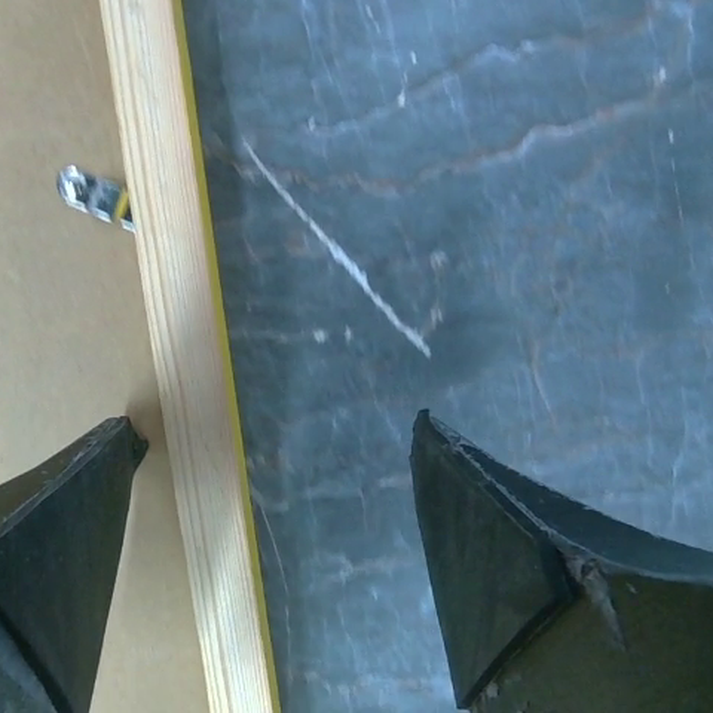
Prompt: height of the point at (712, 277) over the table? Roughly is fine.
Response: 0cm

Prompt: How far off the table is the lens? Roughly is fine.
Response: 16cm

